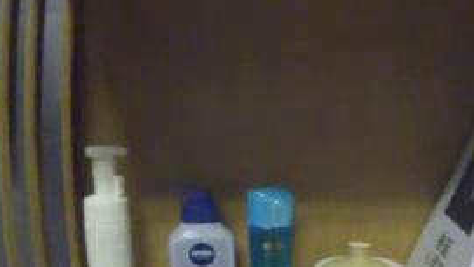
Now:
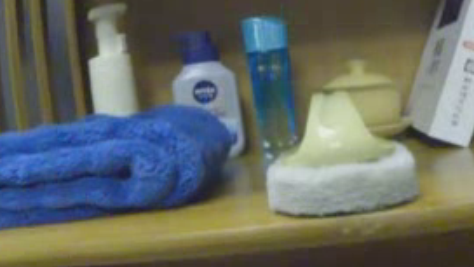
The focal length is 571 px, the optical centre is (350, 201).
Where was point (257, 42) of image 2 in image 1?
[260, 217]
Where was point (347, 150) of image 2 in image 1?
out of view
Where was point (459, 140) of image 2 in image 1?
out of view
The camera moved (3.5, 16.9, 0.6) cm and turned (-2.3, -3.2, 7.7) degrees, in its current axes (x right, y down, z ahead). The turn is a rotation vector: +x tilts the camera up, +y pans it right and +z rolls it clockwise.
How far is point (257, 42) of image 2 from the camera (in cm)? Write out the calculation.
In image 1: (260, 217)
Lens distortion: too large to triangulate
Depth ≈ 50.0 cm
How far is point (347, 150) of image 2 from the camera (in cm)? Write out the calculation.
In image 1: out of view, so can't triangulate
Depth ≈ 26.9 cm
